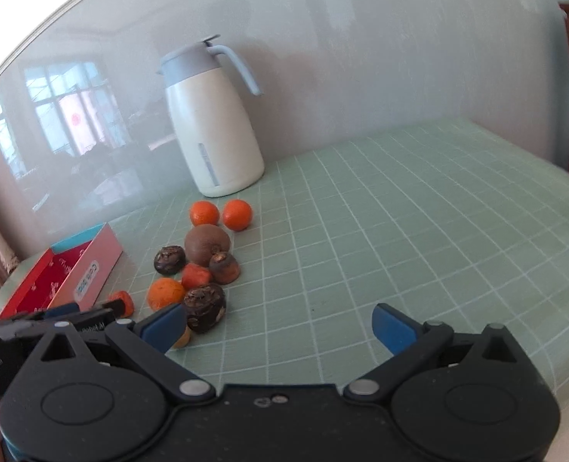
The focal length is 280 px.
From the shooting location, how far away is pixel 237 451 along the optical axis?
3.8cm

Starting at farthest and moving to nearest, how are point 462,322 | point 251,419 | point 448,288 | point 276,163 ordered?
point 276,163 > point 448,288 > point 462,322 > point 251,419

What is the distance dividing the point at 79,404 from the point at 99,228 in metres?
0.455

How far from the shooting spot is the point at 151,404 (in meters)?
0.046

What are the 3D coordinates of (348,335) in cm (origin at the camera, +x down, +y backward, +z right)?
(7.7, -19.8, 4.7)

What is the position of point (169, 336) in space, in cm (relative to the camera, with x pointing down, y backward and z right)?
(4.4, -10.8, -4.9)

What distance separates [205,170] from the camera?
45.2cm

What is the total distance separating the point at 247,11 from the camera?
0.421 meters

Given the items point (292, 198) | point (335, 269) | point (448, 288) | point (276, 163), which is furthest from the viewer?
point (276, 163)

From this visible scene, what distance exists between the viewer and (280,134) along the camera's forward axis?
1.805 ft

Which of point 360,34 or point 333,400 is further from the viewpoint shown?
point 360,34

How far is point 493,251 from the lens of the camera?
0.211m

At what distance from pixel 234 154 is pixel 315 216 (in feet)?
0.614

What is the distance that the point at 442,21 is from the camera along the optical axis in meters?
0.425

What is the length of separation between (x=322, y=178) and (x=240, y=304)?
24.7 cm

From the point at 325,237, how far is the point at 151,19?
20.88 inches

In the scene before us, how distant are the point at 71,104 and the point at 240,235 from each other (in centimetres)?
52.4

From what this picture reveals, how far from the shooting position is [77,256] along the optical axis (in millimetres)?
430

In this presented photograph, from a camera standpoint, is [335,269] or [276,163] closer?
[335,269]

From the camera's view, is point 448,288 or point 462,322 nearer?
point 462,322

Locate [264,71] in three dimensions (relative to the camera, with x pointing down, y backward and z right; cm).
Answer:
(-30.3, -48.6, -3.6)

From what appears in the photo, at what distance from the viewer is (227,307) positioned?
0.259m
